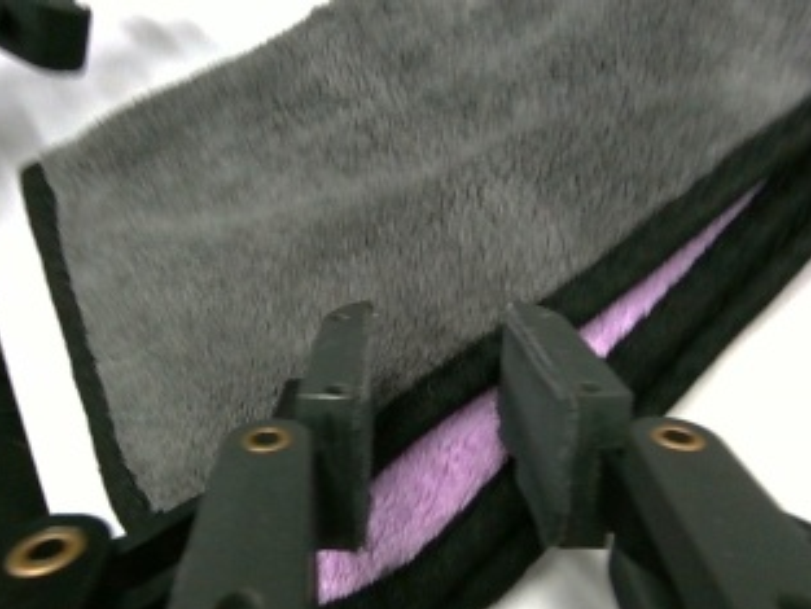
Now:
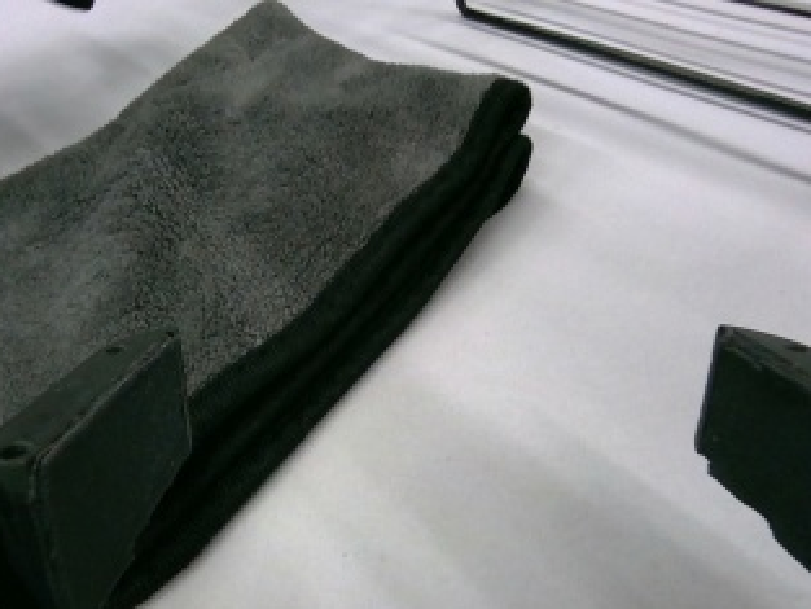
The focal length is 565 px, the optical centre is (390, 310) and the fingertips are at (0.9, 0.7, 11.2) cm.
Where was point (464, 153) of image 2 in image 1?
out of view
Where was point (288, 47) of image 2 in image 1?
out of view
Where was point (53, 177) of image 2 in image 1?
[248, 71]
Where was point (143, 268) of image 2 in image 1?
[372, 191]
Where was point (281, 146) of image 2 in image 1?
[551, 37]
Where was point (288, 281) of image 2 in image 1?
[569, 226]
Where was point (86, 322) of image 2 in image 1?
[301, 248]
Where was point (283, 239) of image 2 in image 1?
[566, 169]
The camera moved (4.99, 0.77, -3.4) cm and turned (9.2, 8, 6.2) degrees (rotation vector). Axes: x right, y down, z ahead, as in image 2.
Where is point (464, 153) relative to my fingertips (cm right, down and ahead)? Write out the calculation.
Match in image 1: out of view, so can't triangulate
Depth: about 16.9 cm
Right of the camera = (x - centre x) * depth / focal length = (464 - 390) * 16.9 / 565 = 2.2 cm
Down from the camera = (y - centre y) * depth / focal length = (153 - 310) * 16.9 / 565 = -4.7 cm
From the fingertips = (right, down, depth) - fingertips = (2.2, -4.7, 16.9) - (0.9, 0.7, 11.2) = (1.3, -5.4, 5.7) cm
Between the fingers? no
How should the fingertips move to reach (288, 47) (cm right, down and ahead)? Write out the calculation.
Match in image 1: out of view, so can't triangulate
Depth: about 22.7 cm
Right of the camera = (x - centre x) * depth / focal length = (288 - 390) * 22.7 / 565 = -4.1 cm
Down from the camera = (y - centre y) * depth / focal length = (47 - 310) * 22.7 / 565 = -10.6 cm
From the fingertips = (right, down, depth) - fingertips = (-4.1, -10.6, 22.7) - (0.9, 0.7, 11.2) = (-5.0, -11.3, 11.5) cm
Between the fingers? no
